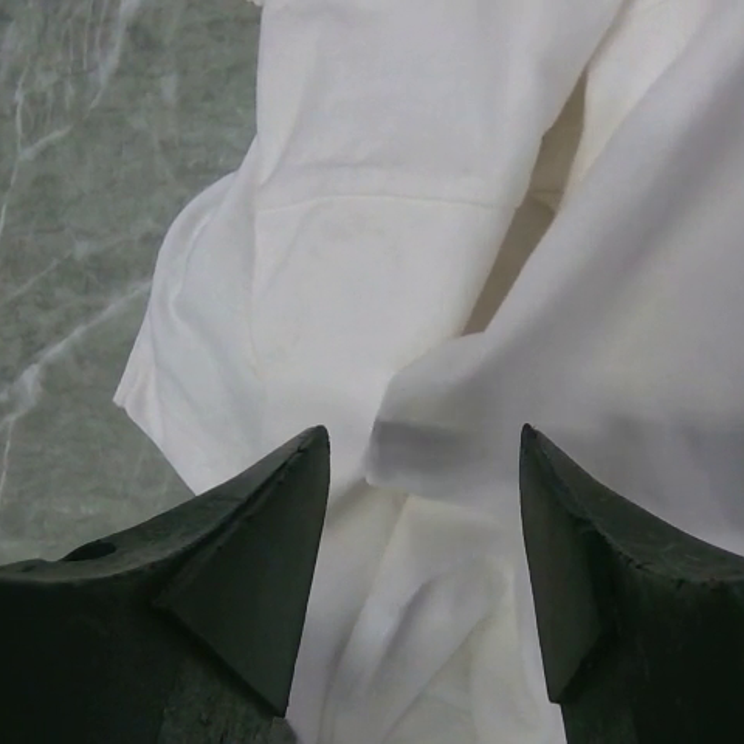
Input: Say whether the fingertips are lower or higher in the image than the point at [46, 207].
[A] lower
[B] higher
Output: [A] lower
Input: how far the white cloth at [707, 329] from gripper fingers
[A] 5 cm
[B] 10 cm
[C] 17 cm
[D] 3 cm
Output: [B] 10 cm
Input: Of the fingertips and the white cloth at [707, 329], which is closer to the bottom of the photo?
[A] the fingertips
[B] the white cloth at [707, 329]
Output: [A] the fingertips
